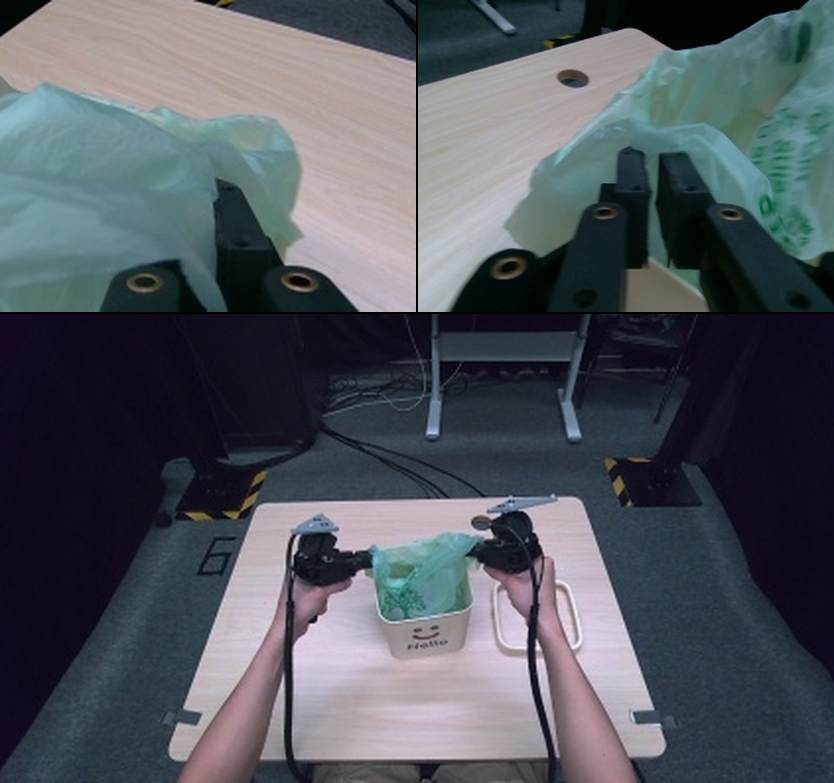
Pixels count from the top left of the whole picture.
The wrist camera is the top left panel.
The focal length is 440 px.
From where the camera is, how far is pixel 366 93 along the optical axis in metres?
0.408

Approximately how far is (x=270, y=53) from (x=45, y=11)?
12.46 inches

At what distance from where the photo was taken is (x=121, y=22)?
1.745 feet

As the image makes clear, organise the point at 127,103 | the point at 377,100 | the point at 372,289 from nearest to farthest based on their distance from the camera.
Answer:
the point at 372,289
the point at 377,100
the point at 127,103

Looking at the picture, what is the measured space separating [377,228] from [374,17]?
139.1 cm

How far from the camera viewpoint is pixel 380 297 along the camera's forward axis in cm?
28.8

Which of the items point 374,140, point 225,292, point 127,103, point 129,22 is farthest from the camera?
point 129,22

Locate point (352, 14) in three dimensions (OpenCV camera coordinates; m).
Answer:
(0.480, -0.473, 1.569)

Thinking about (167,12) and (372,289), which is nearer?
(372,289)

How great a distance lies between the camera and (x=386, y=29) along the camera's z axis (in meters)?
1.494

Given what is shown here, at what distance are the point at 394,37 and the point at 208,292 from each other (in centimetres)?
155.3

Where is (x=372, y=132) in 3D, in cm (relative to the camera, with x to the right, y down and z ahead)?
(13.4, -1.9, 37.8)

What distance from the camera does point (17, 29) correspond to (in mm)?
555

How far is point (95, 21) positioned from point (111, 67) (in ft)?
0.334

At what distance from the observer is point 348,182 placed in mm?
348

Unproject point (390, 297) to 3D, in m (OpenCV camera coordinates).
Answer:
(0.115, 0.090, 0.286)

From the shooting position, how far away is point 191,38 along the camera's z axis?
1.613 feet

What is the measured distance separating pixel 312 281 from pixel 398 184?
295 mm

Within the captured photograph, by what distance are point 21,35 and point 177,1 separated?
8.02 inches

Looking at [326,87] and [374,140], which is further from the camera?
[326,87]

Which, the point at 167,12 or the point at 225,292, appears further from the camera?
the point at 167,12

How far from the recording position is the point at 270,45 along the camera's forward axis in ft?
1.536

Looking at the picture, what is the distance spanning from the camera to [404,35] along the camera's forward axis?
4.819ft
